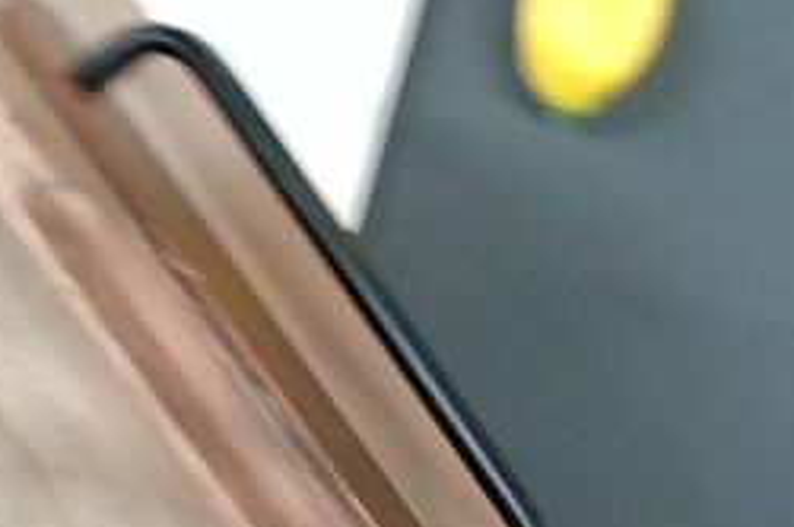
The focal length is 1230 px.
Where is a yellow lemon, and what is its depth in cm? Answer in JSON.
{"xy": [595, 4], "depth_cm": 47.5}
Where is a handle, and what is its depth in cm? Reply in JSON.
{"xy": [150, 36], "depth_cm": 27.6}
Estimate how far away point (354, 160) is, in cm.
54.0
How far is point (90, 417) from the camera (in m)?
0.35
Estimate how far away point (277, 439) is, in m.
0.27
